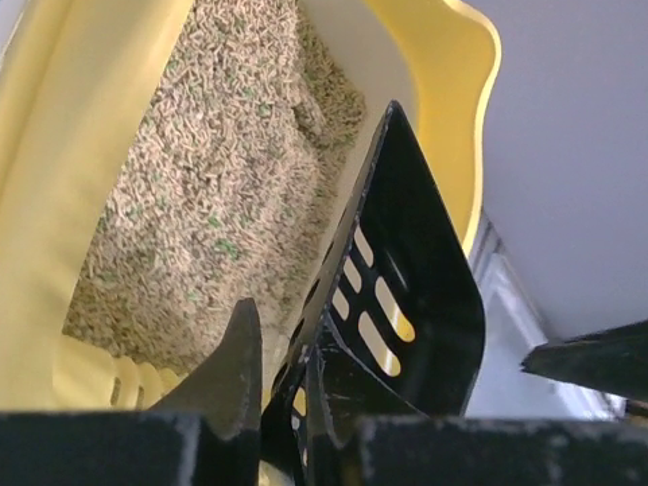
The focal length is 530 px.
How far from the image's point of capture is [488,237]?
64.2 centimetres

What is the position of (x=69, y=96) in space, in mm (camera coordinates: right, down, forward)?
(-94, -54, 188)

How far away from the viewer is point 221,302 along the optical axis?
1.116 feet

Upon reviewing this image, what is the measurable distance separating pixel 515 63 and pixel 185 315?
371 mm

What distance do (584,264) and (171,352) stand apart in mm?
515

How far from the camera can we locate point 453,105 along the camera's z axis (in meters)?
0.37

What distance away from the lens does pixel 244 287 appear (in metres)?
0.36

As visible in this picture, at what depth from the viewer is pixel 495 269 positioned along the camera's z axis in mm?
649

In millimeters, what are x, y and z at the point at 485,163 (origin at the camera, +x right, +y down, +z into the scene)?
(176, -87, 584)

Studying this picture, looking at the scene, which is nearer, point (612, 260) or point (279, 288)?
point (279, 288)

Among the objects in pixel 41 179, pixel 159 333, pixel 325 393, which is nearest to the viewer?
pixel 325 393

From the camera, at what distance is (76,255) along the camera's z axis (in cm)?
17.7

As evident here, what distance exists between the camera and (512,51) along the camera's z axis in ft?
1.57

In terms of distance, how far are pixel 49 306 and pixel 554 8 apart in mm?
440

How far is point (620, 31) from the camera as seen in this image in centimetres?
43.1

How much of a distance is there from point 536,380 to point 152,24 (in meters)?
0.67

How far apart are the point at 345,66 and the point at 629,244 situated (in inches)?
14.99

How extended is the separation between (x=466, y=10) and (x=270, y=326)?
29.5 centimetres

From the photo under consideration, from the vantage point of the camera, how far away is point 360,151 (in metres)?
0.43

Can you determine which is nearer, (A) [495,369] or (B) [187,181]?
(B) [187,181]

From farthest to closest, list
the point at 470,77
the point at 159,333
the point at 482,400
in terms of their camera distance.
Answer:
1. the point at 482,400
2. the point at 470,77
3. the point at 159,333

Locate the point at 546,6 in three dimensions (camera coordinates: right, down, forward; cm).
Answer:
(18.1, -19.4, 43.8)
